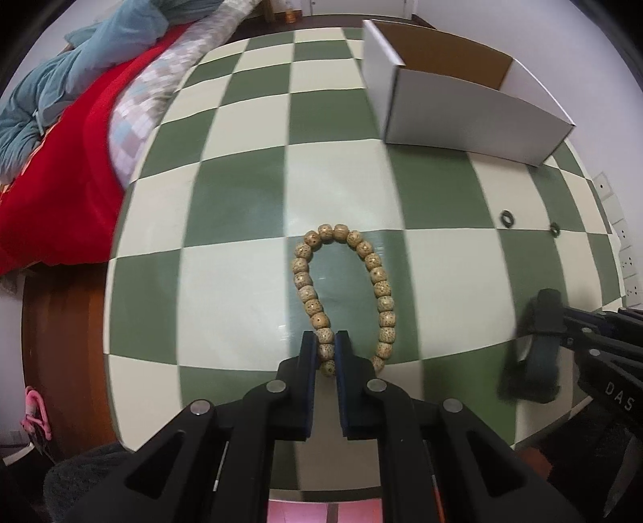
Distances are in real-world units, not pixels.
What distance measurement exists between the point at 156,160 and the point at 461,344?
29.6 centimetres

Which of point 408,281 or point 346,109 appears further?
point 346,109

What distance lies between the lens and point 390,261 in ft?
0.474

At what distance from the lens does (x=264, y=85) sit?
0.202 m

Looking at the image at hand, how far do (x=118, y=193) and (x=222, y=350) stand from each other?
1.047 feet

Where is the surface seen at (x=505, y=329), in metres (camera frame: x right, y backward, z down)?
(0.122, -0.129, 0.038)

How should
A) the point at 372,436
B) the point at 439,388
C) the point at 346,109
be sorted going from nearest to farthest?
the point at 372,436 → the point at 439,388 → the point at 346,109

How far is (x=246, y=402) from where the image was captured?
6.4cm

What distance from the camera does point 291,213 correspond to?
156 mm

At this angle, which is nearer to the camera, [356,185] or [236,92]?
[356,185]

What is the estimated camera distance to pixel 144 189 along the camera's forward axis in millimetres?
172

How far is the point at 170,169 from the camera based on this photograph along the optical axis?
0.175m

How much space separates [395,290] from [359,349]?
4.0 centimetres

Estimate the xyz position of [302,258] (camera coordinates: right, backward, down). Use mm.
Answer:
(-13, -144, -8)

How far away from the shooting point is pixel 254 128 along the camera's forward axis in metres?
0.181

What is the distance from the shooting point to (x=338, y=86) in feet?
0.638

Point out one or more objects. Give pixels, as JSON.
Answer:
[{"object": "beaded bracelet", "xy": [342, 290]}]

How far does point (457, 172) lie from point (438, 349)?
133 mm
